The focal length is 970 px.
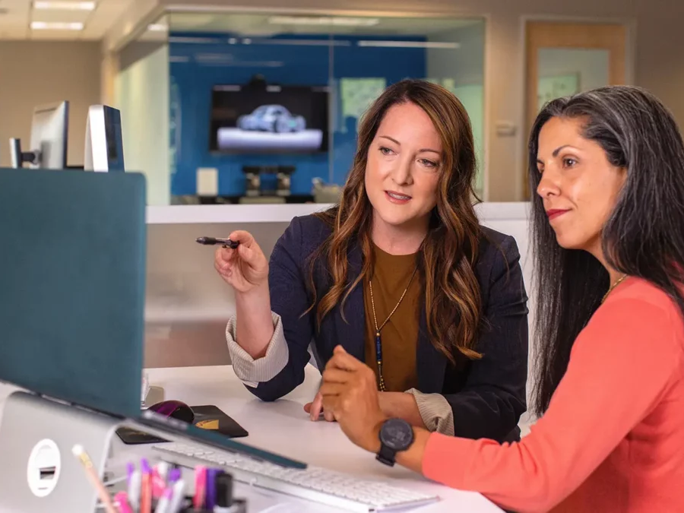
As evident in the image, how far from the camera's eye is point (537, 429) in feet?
4.19

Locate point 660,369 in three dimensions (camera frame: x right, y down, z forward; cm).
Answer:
(42, 15, 126)

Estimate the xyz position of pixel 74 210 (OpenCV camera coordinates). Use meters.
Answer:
(-0.33, -0.06, 1.19)

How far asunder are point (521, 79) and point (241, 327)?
6526 millimetres

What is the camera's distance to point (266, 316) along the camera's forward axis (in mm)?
1895

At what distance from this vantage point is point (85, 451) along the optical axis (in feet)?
3.87

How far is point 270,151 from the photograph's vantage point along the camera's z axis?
27.5ft

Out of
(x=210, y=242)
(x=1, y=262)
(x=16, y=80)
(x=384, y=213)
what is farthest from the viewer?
(x=16, y=80)

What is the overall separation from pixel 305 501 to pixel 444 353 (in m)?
0.72

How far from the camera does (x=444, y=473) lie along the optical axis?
1.32 m

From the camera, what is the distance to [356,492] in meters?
1.36

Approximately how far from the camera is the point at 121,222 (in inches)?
43.9

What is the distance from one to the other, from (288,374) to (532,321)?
1.11 m

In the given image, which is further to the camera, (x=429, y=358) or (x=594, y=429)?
(x=429, y=358)

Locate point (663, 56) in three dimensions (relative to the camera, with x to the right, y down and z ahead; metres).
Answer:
(2.73, -1.70, 8.19)

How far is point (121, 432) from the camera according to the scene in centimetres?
167

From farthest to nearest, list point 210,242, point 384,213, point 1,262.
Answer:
point 384,213
point 210,242
point 1,262

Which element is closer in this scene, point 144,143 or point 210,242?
point 210,242

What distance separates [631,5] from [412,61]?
6.25 ft

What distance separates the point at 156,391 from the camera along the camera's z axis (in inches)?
80.5

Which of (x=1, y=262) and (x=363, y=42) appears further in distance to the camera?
(x=363, y=42)

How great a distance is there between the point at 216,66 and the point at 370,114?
6147mm

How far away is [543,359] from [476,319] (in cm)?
34
